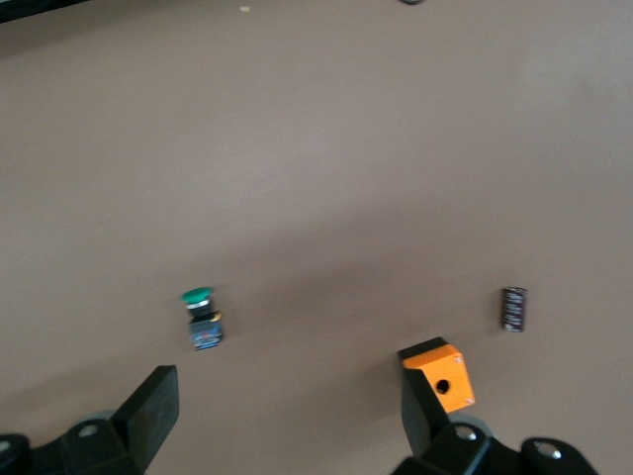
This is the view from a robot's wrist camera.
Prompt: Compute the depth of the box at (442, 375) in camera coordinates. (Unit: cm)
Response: around 51.2cm

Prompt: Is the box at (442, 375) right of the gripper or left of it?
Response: right

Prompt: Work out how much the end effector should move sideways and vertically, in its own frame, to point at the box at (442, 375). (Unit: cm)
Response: 18.0cm right; 16.3cm down

